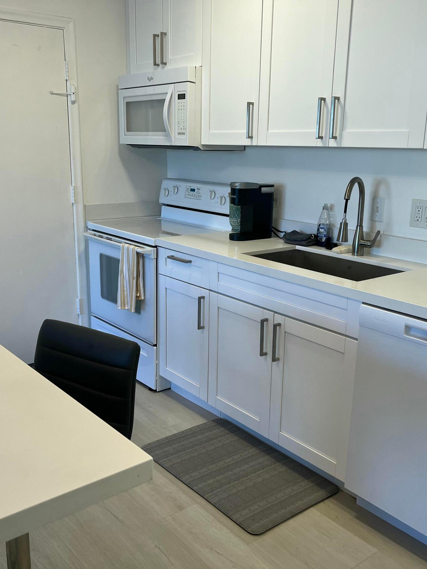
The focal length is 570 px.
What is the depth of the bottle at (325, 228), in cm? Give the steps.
Edge pixels: (326, 203), (323, 246)
Real span: about 22.2 cm
Span in pixels = sqrt((326 - 323)^2 + (246 - 203)^2) = 43 px
Depth = focal length * real span / span in pixels = 570 * 22.2 / 43 = 294.3 cm
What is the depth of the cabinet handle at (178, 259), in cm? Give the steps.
Edge pixels: (166, 256), (191, 262)
Real span: about 13.6 cm
Span in pixels = sqrt((191 - 166)^2 + (262 - 256)^2) = 26 px
Depth = focal length * real span / span in pixels = 570 * 13.6 / 26 = 298.2 cm
